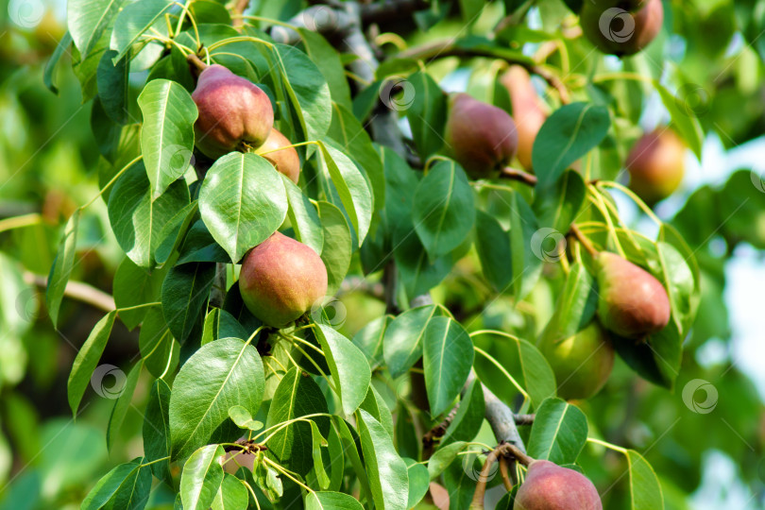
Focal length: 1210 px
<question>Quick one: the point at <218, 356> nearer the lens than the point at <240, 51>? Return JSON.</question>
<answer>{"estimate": true}</answer>
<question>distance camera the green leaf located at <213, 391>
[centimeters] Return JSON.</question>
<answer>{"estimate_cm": 84.3}</answer>
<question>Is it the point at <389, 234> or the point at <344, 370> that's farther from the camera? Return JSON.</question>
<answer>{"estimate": "point at <389, 234>"}</answer>
